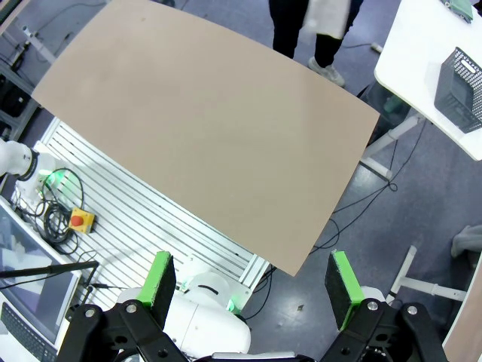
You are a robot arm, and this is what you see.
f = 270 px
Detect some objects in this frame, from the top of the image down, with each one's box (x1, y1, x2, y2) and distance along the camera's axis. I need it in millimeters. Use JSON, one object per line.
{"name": "dark gray plastic basket", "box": [435, 48, 482, 133], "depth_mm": 852}
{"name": "computer monitor", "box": [0, 198, 81, 349], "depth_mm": 773}
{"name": "yellow emergency stop box", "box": [69, 207, 95, 234], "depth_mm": 817}

